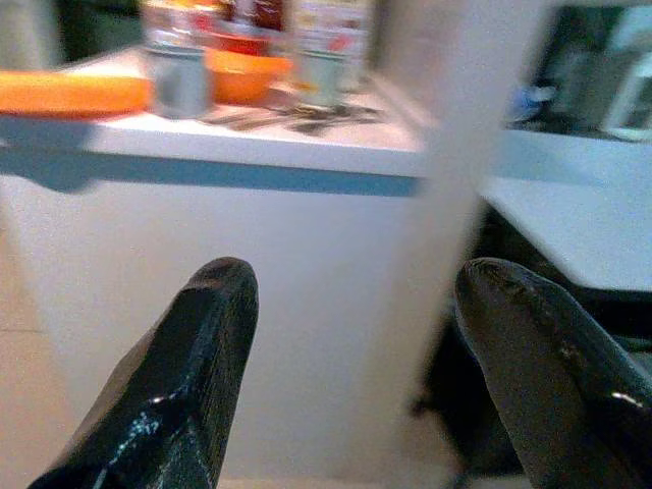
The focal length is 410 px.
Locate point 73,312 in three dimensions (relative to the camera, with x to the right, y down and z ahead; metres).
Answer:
(-0.394, 0.112, 0.641)

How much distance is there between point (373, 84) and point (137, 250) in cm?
56.5

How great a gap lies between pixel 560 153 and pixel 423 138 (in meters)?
0.567

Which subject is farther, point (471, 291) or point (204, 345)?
point (471, 291)

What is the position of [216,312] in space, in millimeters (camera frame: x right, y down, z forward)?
(-19, 13, 72)

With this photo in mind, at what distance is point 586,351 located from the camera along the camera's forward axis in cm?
6.3

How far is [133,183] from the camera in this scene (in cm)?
53.2

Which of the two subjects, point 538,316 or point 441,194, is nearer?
point 538,316

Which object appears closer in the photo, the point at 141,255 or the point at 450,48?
the point at 450,48

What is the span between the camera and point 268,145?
50.5 centimetres

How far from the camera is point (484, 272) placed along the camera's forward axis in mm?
91

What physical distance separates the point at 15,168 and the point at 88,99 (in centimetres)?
12.3

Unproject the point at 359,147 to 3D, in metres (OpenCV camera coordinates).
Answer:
(0.041, -0.116, 0.515)

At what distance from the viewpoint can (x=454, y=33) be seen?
45.9cm

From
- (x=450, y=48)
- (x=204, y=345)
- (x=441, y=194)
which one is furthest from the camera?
(x=441, y=194)

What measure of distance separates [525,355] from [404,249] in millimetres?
539

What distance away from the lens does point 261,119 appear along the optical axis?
57.0 cm

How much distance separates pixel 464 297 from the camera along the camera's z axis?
102 mm

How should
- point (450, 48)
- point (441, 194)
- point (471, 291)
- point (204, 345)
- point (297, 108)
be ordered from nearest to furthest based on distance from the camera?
1. point (204, 345)
2. point (471, 291)
3. point (450, 48)
4. point (441, 194)
5. point (297, 108)

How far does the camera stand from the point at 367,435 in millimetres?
850

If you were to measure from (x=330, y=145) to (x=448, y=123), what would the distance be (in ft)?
0.487

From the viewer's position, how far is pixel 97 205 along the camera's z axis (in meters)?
0.543

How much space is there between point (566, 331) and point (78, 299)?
0.702 metres
